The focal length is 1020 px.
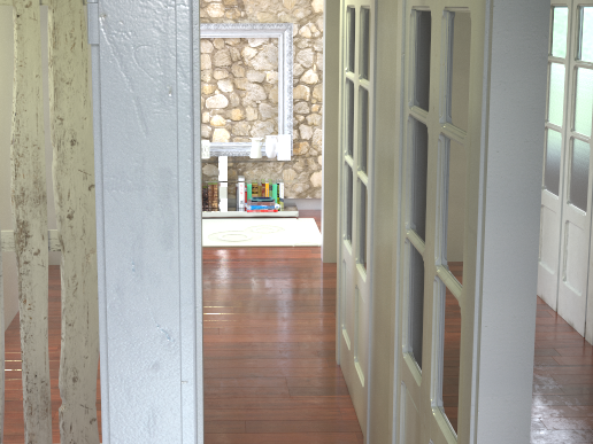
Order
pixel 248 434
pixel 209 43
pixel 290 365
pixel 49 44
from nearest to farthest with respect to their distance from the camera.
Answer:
pixel 49 44, pixel 248 434, pixel 290 365, pixel 209 43

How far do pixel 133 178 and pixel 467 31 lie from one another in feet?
21.9

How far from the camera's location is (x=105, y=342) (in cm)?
133

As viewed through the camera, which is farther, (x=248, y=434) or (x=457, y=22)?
(x=457, y=22)

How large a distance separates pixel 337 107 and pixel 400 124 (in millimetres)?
4051

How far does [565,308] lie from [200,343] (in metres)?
5.53

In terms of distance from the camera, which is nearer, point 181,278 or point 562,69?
point 181,278

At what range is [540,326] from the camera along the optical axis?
21.2 ft

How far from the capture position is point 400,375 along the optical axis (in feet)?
12.4

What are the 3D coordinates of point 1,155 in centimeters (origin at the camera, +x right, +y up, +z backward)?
(-179, 40, -609)

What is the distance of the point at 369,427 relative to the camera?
181 inches

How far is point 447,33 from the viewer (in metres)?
3.00

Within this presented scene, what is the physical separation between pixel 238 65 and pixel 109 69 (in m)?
8.45

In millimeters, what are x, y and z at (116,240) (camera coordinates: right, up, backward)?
(-226, -23, -1272)

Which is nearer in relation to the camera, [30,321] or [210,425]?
[30,321]

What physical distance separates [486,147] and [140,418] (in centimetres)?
144

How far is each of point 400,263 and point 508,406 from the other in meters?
1.15

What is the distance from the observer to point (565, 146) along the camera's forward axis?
652 cm

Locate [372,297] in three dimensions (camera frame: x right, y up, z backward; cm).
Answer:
(33, -33, -443)

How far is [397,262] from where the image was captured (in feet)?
12.4

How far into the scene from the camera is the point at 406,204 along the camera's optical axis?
11.9 feet

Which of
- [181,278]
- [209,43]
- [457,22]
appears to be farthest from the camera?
[209,43]

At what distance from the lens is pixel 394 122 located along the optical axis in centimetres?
382
